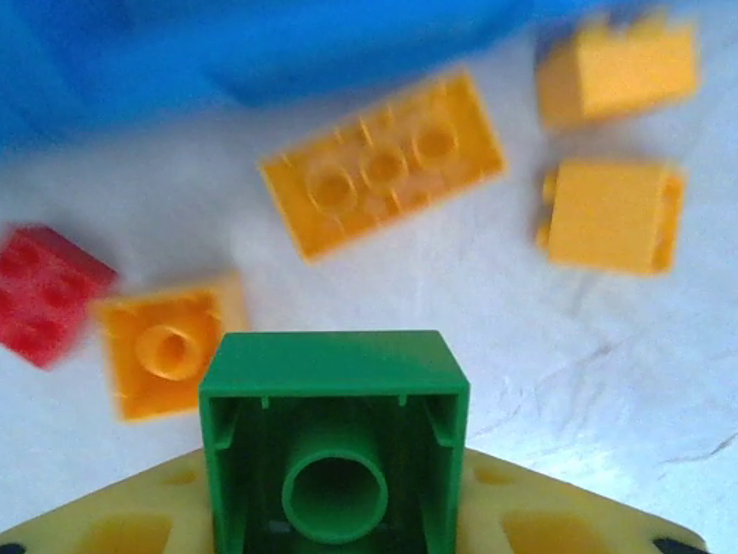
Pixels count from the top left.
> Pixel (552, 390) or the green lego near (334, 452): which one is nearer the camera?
the green lego near (334, 452)
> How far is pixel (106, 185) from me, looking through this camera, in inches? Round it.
approximately 7 in
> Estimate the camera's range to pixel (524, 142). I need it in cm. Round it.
approximately 19 cm
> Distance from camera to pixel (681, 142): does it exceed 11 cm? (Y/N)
Y
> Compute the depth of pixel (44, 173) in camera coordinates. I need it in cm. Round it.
approximately 17 cm
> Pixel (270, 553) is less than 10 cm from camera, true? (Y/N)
Y
